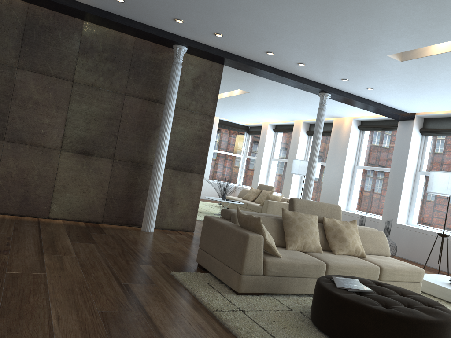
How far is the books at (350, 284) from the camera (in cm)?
322.0
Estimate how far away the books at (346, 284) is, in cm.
322.3
